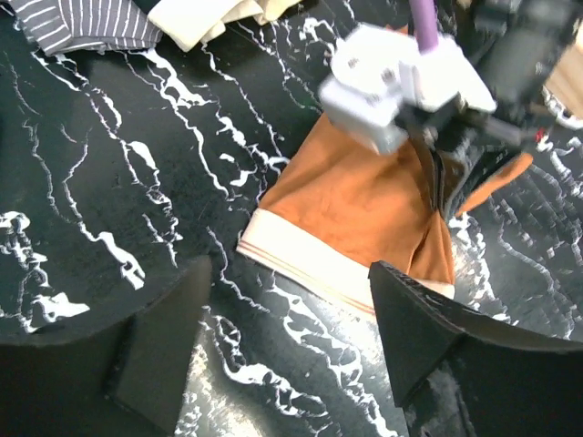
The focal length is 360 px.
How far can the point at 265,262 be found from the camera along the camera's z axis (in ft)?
0.871

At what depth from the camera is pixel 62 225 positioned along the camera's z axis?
25.8 cm

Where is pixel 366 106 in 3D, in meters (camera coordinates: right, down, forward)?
(0.031, -0.049, 0.151)

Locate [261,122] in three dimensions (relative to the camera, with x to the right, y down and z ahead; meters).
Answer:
(-0.026, -0.082, 0.294)

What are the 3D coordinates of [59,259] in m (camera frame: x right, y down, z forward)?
(-0.169, 0.028, 0.255)

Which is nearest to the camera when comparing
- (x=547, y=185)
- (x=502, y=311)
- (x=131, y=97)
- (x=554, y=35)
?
(x=554, y=35)

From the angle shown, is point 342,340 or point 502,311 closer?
point 342,340

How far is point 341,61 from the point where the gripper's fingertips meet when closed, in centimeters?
9.8

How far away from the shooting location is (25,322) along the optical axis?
247 mm

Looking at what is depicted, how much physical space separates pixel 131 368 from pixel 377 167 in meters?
0.239

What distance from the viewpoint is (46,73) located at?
26.8 centimetres

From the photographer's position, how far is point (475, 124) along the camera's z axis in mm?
180

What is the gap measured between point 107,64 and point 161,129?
6.7 centimetres

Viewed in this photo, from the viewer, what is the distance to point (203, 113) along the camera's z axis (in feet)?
0.940

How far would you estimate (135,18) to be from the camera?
0.842 feet

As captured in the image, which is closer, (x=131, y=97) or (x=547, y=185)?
(x=131, y=97)

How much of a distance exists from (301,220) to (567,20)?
18.4cm

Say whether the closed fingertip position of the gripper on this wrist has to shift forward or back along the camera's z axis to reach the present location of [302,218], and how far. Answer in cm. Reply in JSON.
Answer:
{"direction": "forward", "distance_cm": 11.3}

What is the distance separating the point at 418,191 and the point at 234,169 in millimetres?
150

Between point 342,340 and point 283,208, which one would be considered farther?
point 342,340

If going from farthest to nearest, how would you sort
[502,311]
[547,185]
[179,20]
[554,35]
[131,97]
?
[547,185] > [502,311] > [131,97] > [179,20] > [554,35]

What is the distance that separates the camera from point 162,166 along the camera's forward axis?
0.276 metres

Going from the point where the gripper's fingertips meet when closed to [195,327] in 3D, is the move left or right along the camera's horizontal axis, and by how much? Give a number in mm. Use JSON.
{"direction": "left", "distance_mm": 35}

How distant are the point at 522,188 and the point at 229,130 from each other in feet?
0.904

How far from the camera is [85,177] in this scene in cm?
26.5

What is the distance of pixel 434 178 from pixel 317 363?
16.6 centimetres

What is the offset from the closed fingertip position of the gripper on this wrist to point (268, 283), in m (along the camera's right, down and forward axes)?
(-0.017, 0.029, 0.131)
